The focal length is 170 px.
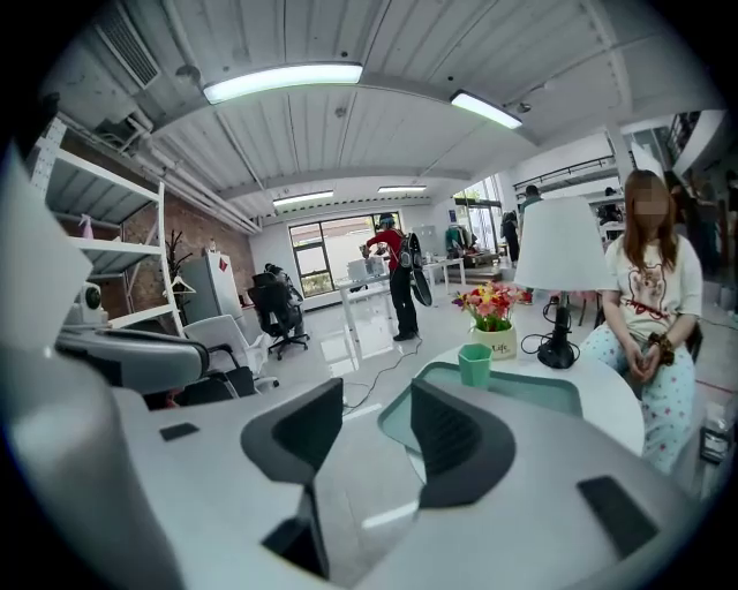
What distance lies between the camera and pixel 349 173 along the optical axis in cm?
289.6

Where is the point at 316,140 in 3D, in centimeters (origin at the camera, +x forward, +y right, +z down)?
(194.0, -80.3, -220.1)

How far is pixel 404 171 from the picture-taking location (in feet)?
10.46

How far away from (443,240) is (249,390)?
5.71 m

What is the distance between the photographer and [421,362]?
5.075 feet

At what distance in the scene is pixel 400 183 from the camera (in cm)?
400.1

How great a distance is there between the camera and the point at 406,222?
15.944 feet

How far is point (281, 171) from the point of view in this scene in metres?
2.44

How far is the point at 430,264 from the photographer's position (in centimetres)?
289.5

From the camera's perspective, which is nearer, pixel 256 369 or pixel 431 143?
pixel 256 369

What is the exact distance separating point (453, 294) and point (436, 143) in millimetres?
2963

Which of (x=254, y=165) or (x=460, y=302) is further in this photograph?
(x=254, y=165)

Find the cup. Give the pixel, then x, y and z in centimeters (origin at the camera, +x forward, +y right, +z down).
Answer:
(473,364), at (27.2, 17.9, 12.7)

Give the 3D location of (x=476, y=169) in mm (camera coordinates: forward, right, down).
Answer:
(3406, 2587, -3087)

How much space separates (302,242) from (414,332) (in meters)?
3.82

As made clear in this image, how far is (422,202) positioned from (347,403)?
5511 mm

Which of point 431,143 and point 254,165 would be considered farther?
point 431,143

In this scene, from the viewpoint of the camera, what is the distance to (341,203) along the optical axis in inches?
177.00
